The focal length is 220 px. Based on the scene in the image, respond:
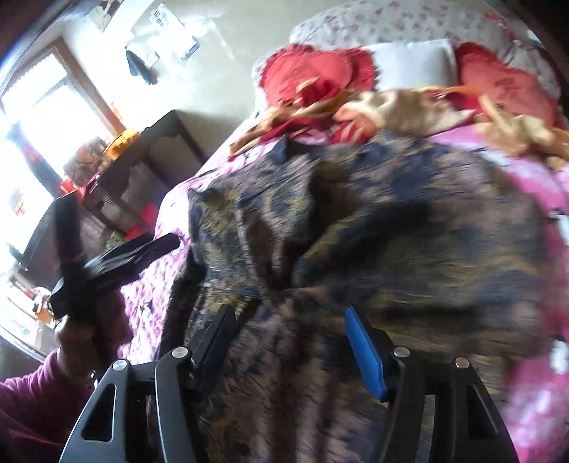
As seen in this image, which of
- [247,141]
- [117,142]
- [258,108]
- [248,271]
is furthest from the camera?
[117,142]

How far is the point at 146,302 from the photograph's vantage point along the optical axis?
31.9cm

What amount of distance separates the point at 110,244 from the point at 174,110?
1.356 meters

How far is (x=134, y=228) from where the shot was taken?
1316 millimetres

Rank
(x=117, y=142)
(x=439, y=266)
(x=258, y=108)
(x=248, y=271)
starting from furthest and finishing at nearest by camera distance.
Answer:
(x=117, y=142) → (x=258, y=108) → (x=248, y=271) → (x=439, y=266)

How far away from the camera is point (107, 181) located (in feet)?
3.259

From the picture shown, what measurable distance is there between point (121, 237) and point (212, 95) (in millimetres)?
1507

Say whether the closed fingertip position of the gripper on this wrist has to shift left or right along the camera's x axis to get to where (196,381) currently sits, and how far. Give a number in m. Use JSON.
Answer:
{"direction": "left", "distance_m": 0.032}

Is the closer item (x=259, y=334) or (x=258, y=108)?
(x=259, y=334)

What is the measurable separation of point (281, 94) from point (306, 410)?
2.603 feet

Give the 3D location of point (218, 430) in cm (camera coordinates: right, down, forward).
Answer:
(-7.0, 18.2, 16.1)

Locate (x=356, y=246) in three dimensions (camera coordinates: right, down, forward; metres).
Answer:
(0.060, -0.005, 0.182)

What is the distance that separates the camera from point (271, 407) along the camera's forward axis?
0.524 ft

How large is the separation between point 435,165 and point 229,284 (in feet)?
0.850

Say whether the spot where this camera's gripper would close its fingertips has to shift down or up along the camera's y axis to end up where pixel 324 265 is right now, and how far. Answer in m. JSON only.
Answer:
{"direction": "up", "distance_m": 0.025}

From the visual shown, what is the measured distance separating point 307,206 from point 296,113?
0.197 m

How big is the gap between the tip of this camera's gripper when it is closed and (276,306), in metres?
0.079

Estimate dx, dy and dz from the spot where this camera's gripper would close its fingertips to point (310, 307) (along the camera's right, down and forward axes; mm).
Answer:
(21, 12, 60)

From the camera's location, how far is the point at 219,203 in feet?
0.977

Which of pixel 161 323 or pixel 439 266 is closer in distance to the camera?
pixel 439 266

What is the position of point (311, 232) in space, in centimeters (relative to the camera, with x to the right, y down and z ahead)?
(2.5, -2.0, 21.3)

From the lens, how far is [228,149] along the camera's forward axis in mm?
372

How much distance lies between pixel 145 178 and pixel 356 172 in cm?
240.4

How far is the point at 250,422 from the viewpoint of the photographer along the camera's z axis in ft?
0.514

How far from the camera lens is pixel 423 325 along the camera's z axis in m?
0.132

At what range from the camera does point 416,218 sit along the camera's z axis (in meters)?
0.160

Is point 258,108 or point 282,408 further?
point 258,108
